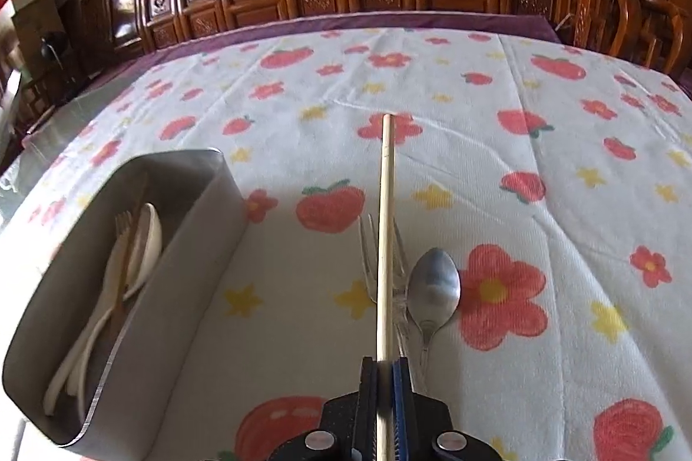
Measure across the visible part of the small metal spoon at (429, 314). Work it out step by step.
Physical span ≈ 2.4 cm
Edge pixels: (409, 314), (452, 314)
Apparent span = 452 - 409 = 43 px
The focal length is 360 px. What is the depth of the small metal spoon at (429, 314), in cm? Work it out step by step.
Depth = focal length * physical span / apparent span = 360 * 2.4 / 43 = 20.1 cm
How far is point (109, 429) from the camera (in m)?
0.13
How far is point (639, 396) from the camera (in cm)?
15.7
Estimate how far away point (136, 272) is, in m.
0.20
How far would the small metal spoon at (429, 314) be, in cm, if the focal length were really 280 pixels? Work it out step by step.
Depth = focal length * physical span / apparent span = 280 * 2.4 / 43 = 15.6 cm
